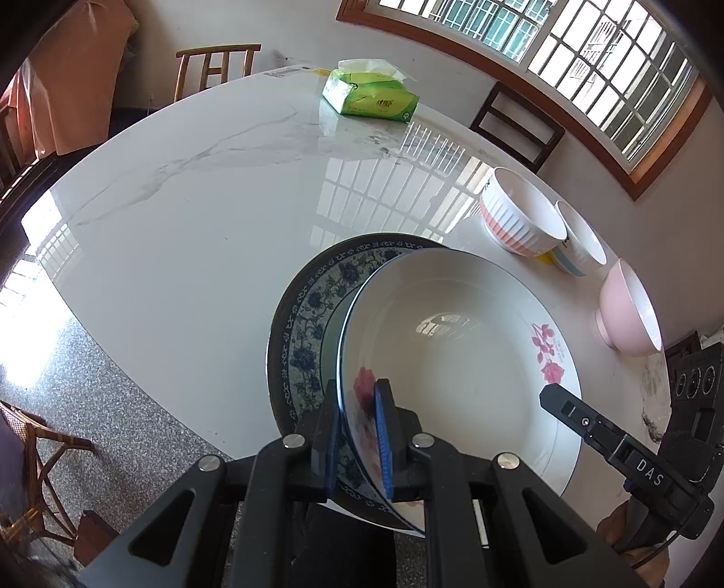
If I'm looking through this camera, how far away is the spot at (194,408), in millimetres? ~136 mm
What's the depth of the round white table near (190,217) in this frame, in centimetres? ~19.4 cm
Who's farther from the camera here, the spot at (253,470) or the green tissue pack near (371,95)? The green tissue pack near (371,95)
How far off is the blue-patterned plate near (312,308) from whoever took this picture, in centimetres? ~16.1 cm
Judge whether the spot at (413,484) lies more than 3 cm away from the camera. Yes
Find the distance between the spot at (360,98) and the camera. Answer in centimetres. ~32.4 cm
